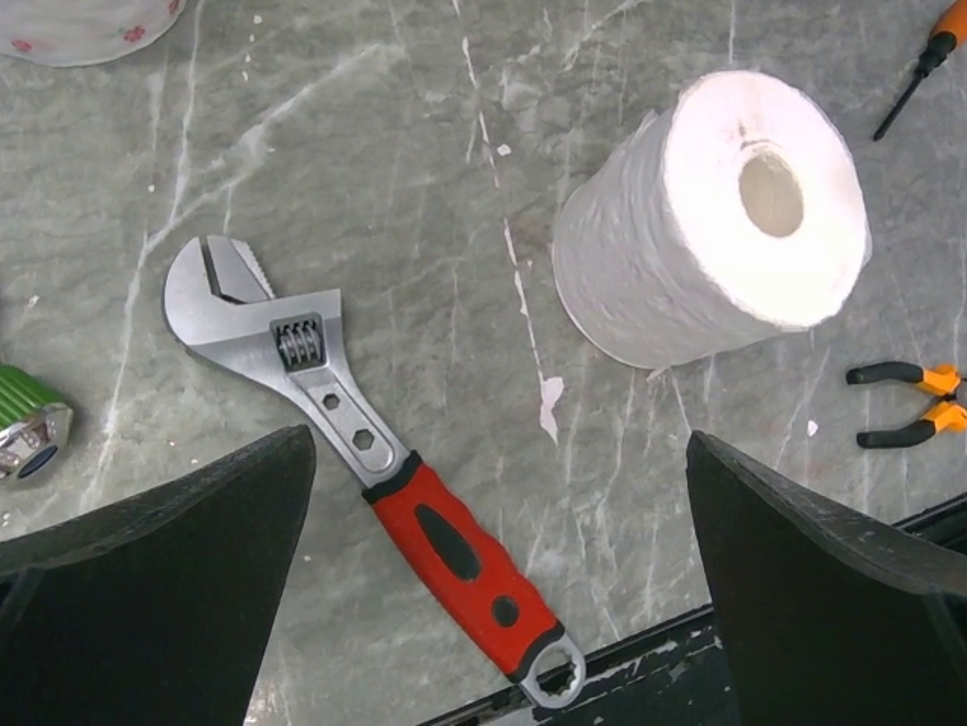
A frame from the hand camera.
Which half of the photo could you skip when looking for the plain roll, right or left? Return JSON. -> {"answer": "left"}
If we cropped this photo down to only its left half, would the plain roll still be in it? Return JSON. -> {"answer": "no"}
